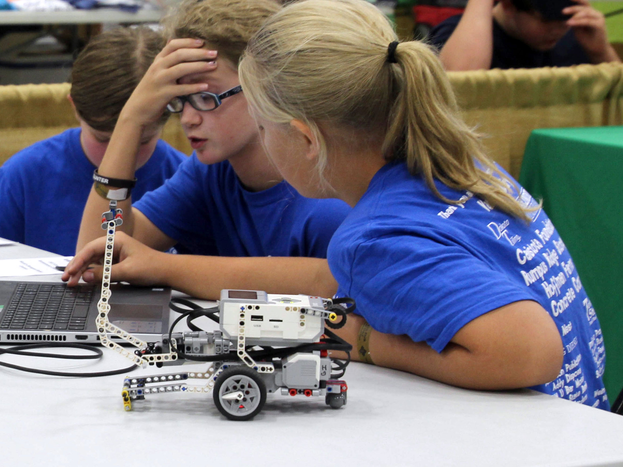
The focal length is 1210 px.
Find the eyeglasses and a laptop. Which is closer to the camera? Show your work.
Eyeglasses: pixel (202, 100), depth ≈ 171.7 cm
Laptop: pixel (3, 297), depth ≈ 155.2 cm
Comparison: 155.2 < 171.7
Closer to the camera: laptop
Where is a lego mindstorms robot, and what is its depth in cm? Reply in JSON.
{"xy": [236, 345], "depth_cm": 123.1}
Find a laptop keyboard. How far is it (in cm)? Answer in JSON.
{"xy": [48, 307], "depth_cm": 152.5}
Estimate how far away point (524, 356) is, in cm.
126.4
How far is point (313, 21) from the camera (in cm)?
142.6
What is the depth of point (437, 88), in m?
1.409
